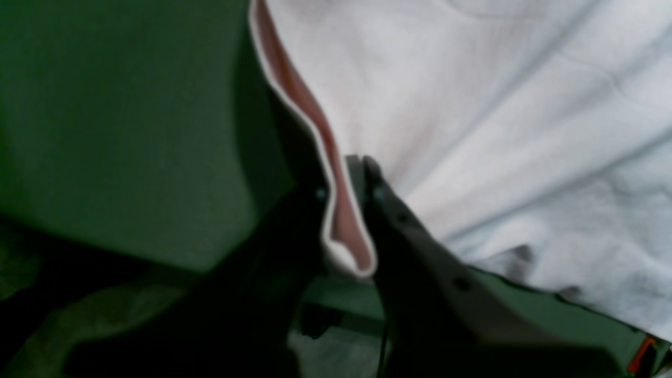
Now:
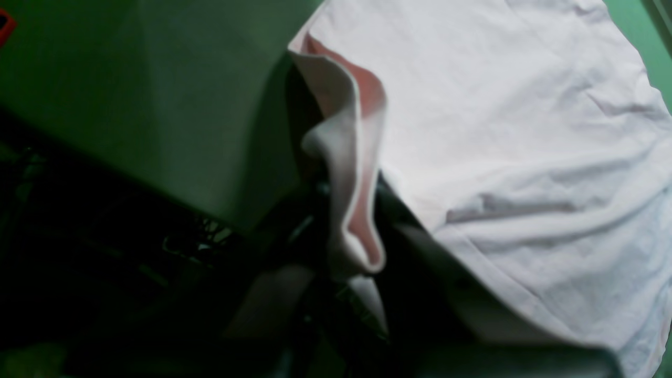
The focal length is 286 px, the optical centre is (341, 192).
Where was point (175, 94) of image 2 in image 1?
[16, 50]
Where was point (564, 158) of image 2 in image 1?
out of view
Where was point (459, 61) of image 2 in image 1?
out of view
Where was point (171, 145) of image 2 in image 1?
[39, 152]
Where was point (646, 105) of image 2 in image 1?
out of view
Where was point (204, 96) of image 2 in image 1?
[74, 46]
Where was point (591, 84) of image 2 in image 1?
out of view
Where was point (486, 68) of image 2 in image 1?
out of view
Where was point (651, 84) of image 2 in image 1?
out of view
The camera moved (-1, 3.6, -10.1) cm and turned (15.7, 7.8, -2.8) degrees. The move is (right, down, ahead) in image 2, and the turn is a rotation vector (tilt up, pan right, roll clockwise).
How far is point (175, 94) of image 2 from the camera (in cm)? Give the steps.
Same point in image 1: (16, 50)
Lens distortion: too large to triangulate
Depth: about 18.9 cm
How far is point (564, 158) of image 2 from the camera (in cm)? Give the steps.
Same point in image 1: out of view, so can't triangulate
Depth: about 31.7 cm
